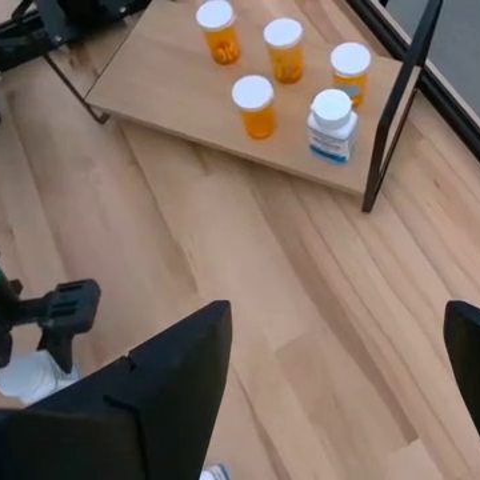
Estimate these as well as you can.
Q: Suppose the picture is rotated 360 degrees. Which side of the gripper would the white cap seen at column 254, row 87 then be on, left or right?
A: left
Q: To help someone find the white bottle seen at column 334, row 119, should I tell them to look left of the white cap seen at column 254, row 87 in the image?
A: no
